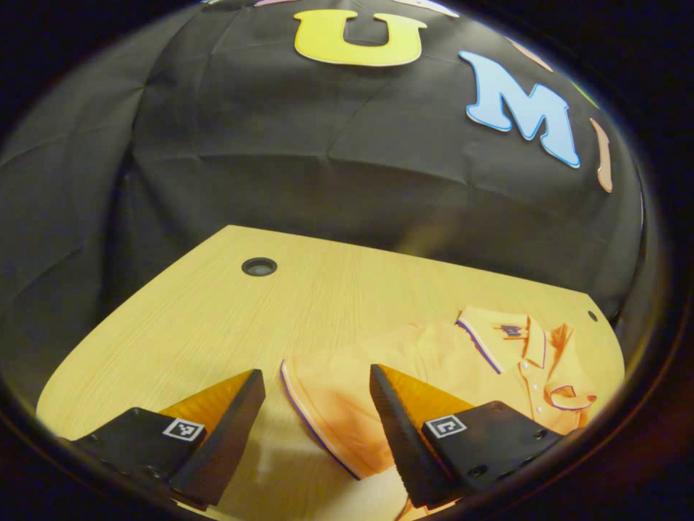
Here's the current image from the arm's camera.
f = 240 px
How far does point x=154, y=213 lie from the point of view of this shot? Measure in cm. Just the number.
52.9
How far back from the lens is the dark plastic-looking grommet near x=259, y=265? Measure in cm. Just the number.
36.7
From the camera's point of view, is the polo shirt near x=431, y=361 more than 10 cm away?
yes
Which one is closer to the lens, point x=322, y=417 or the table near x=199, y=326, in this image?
point x=322, y=417
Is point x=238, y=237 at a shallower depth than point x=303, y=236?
yes
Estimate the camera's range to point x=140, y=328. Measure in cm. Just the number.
18.1
